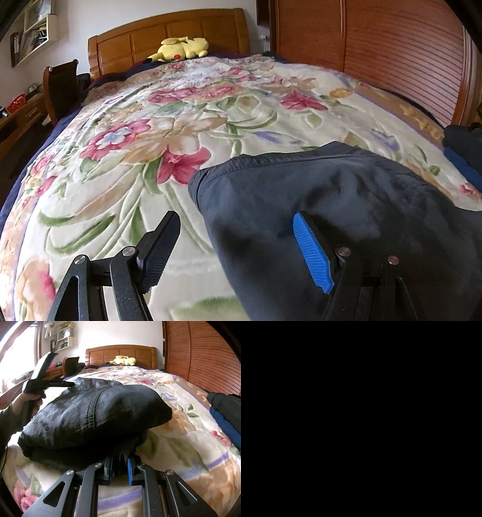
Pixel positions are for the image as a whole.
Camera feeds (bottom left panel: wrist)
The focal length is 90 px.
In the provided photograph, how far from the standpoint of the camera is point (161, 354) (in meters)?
1.344

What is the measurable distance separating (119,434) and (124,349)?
1881 mm

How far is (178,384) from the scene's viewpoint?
1.553 feet

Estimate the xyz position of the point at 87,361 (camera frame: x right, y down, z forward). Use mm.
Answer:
(-658, -1264, 1482)

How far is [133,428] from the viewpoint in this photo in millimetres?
96

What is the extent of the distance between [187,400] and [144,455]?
36.0 centimetres

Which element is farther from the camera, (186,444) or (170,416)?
(186,444)

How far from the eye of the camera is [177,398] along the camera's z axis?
348mm

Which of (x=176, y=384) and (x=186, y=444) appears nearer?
(x=186, y=444)

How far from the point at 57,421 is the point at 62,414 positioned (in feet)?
0.041

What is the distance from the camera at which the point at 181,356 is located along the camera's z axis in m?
0.703

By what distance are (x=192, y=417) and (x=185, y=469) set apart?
0.205m

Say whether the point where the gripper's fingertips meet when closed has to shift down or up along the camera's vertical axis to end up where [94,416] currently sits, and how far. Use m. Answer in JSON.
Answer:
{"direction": "up", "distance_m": 0.044}

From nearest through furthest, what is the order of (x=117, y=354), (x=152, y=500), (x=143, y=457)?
(x=152, y=500) → (x=143, y=457) → (x=117, y=354)

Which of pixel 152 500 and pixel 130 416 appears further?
pixel 130 416

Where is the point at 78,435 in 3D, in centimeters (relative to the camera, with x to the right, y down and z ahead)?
(-4.4, 1.2, 9.2)

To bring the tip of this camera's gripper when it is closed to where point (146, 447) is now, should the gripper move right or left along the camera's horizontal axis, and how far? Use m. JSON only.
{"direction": "right", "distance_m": 0.046}

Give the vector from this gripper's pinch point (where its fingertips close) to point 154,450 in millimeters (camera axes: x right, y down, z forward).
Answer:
(59, 10, 21)

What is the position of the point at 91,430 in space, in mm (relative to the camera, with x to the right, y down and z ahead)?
(-28, 6, 90)

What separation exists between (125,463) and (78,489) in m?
0.056

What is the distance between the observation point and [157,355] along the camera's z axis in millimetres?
1363

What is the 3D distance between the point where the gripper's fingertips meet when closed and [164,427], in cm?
13.0

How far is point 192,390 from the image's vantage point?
380mm

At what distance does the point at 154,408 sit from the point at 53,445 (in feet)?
0.428

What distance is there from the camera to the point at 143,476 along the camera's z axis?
2.58 inches

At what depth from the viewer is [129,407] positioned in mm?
92

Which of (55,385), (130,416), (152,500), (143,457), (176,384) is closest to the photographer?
(152,500)
